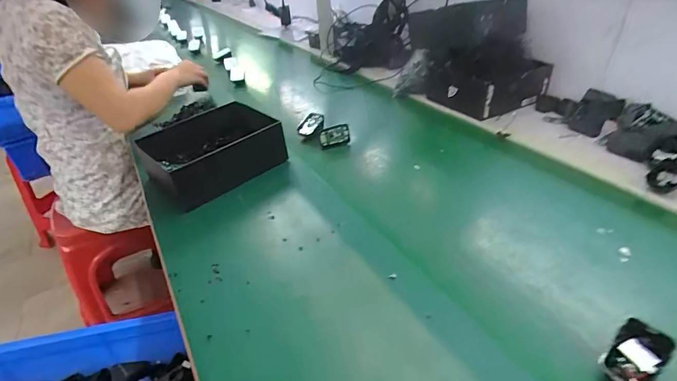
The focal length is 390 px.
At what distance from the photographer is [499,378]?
1.402 ft

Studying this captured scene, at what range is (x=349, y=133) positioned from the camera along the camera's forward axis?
2.832ft

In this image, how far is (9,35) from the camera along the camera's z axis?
81.8 cm

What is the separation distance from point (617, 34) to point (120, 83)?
1.155m

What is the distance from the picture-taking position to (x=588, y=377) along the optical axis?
407mm

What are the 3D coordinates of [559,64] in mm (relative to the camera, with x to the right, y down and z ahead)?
(557, -318, 976)

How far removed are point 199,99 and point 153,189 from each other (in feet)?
1.619

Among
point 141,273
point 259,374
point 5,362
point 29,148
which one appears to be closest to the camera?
point 259,374

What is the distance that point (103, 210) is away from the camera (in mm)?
1023

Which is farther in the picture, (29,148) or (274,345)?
(29,148)

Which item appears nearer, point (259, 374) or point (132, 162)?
point (259, 374)

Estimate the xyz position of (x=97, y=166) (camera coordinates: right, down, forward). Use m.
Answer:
(-0.606, -0.060, 0.976)

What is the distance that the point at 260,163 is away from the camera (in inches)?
30.48

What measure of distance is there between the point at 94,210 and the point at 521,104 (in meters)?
1.133

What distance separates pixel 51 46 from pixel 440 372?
0.934 m

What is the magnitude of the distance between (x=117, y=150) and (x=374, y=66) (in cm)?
83.3

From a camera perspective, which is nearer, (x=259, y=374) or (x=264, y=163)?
(x=259, y=374)

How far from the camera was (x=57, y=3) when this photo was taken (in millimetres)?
856

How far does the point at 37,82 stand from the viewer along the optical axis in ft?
2.809

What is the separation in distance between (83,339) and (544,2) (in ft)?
4.041

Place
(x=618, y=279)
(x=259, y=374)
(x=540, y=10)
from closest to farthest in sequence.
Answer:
1. (x=259, y=374)
2. (x=618, y=279)
3. (x=540, y=10)

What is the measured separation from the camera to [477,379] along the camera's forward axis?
431 mm

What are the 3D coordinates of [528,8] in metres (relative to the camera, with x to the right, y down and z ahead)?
(0.474, -0.455, 0.967)
